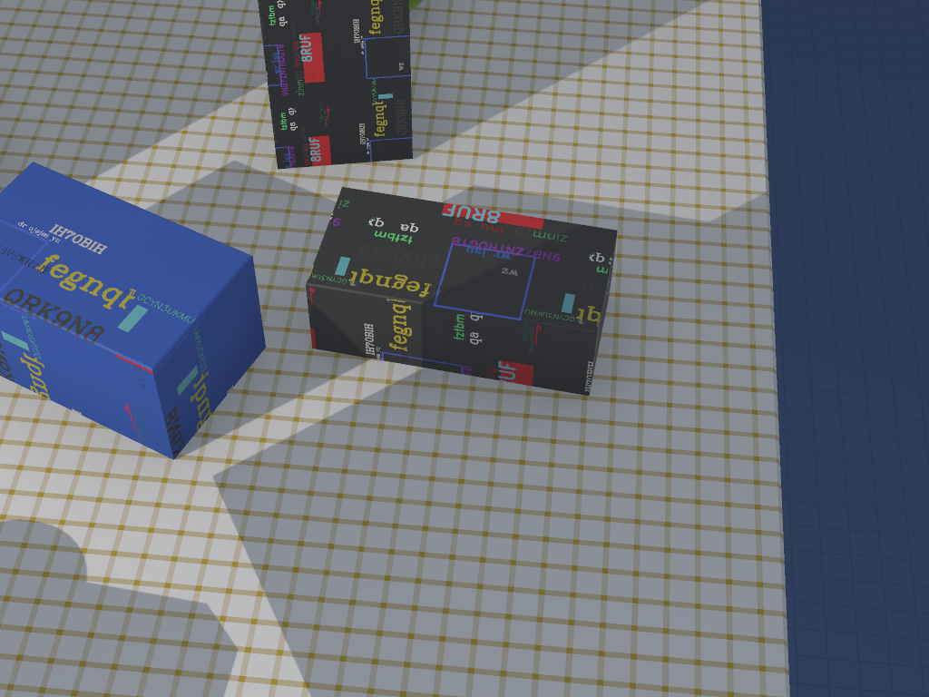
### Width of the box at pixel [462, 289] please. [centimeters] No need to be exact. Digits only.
8

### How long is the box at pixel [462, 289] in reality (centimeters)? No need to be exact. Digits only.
14

